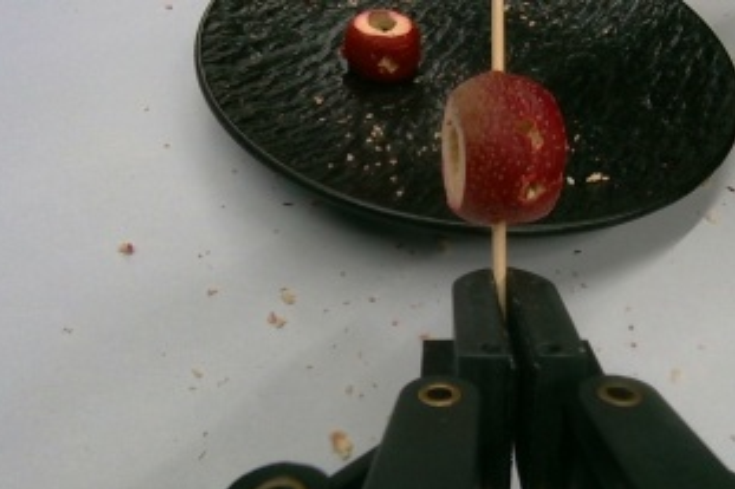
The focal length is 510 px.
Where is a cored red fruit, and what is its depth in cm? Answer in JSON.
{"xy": [504, 142], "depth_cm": 7.9}
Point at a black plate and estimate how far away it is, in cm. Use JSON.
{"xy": [629, 60], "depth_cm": 21.9}
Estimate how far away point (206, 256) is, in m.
0.158
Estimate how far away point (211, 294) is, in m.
0.151
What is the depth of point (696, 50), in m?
0.214
